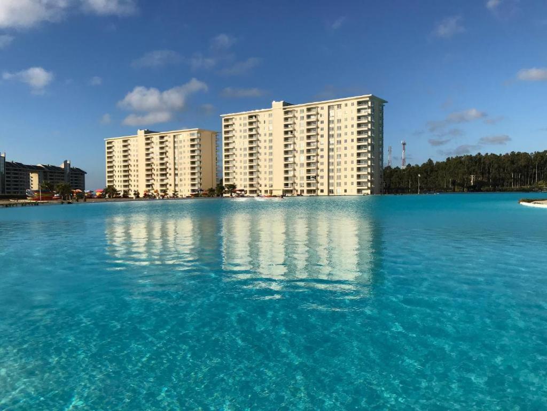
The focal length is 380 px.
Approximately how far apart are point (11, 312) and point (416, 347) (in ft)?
41.3

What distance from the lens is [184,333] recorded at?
10555 millimetres

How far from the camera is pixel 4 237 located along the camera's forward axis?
1324 inches

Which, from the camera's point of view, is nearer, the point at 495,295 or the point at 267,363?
the point at 267,363

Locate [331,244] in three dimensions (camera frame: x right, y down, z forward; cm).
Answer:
(394, 261, 2556)

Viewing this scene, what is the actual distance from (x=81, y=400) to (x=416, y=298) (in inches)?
416

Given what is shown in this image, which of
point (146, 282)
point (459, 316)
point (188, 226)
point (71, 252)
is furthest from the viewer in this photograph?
point (188, 226)

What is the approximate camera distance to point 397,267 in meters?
18.2

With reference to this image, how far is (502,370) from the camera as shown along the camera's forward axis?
8344mm

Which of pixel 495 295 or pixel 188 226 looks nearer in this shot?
pixel 495 295

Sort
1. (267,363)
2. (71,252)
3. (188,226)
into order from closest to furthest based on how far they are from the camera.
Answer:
(267,363)
(71,252)
(188,226)

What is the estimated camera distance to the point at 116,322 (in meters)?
11.4

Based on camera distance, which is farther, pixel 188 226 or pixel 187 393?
pixel 188 226

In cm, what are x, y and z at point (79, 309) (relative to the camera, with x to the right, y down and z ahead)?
(-645, 346, 1263)

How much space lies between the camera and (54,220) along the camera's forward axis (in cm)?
5428

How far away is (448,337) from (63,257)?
2140cm

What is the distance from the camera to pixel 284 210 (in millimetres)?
68562

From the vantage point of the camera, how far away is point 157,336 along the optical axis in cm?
1034

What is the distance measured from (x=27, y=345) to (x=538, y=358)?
12.5 m

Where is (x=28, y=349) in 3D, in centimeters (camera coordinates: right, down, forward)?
(-618, 362, 955)

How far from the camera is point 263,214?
195 ft

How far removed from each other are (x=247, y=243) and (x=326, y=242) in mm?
5562

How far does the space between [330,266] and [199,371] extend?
1085cm
